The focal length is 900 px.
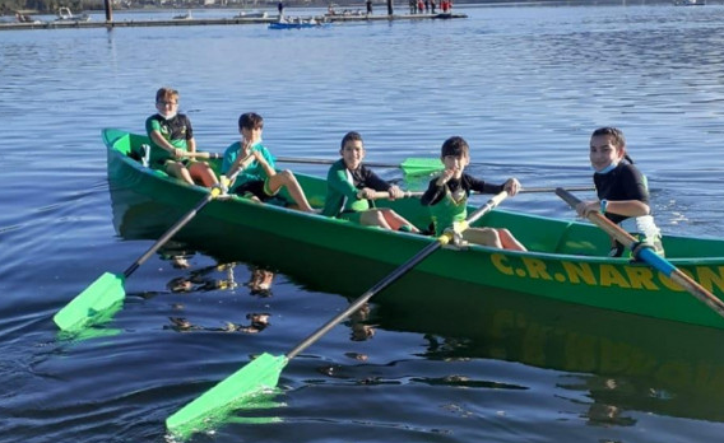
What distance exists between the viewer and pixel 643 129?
57.9ft

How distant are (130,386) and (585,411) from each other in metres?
3.30

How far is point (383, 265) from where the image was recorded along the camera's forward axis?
9.44 metres

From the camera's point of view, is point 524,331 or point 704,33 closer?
point 524,331

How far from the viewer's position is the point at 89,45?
53550 millimetres

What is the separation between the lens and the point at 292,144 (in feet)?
58.6

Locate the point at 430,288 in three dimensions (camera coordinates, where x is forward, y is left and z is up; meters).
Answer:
(8.93, -0.68, -0.67)

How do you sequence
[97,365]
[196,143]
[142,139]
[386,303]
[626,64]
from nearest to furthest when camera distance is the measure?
[97,365], [386,303], [142,139], [196,143], [626,64]

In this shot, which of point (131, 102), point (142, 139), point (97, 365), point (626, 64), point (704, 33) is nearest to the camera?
point (97, 365)

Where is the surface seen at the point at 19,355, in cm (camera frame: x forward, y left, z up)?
(739, 277, -109)

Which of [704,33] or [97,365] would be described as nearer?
[97,365]

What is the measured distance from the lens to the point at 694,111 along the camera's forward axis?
19.7m

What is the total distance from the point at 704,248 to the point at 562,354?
172 cm

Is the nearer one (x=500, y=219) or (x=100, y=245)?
(x=500, y=219)

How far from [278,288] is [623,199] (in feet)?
11.9

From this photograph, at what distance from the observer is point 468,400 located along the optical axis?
6367mm

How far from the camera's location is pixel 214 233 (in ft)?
37.2

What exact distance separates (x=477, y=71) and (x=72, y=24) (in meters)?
50.3

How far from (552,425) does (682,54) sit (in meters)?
32.9

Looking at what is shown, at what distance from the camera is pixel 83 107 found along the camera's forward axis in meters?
24.7

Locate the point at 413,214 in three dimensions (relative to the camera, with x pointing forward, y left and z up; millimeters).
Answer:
(10679, -616, 84)

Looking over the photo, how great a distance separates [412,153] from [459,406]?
34.2 feet

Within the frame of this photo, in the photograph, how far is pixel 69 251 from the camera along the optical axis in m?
10.8
